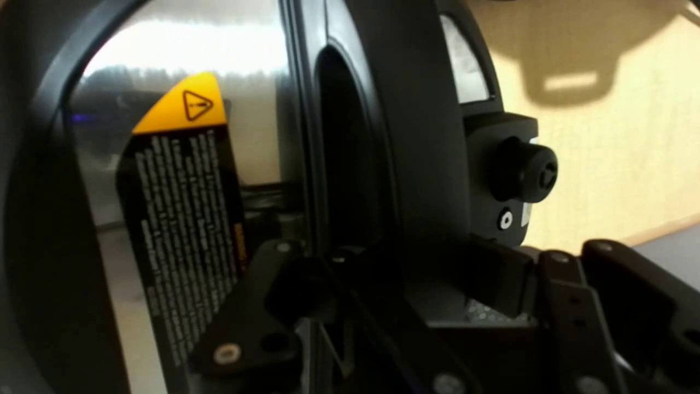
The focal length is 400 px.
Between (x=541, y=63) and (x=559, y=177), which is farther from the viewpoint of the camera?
(x=559, y=177)

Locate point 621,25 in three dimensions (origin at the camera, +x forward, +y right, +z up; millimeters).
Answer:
(359, 240, 154)

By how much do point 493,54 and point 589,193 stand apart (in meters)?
0.18

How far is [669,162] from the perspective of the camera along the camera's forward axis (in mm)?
408

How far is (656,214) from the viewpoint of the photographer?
1.393ft

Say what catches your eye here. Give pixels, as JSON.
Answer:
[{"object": "label", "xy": [188, 235]}, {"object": "warning triangle", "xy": [197, 105]}]

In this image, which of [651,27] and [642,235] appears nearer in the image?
[651,27]

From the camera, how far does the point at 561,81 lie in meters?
0.37

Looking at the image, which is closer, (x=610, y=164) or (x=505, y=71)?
(x=505, y=71)

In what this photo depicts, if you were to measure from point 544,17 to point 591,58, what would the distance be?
0.202 ft

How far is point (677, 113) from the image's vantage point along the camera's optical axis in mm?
393

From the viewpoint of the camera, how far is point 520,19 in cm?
34.5

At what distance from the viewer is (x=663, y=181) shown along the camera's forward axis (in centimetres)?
41.4

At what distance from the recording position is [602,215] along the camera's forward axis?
415 millimetres

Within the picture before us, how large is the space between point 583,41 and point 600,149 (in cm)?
10.5

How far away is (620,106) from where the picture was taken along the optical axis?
1.254 feet

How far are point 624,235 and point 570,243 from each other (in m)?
0.06

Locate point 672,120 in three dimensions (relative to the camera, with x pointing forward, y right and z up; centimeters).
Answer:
(39.4, 31.4, 7.7)
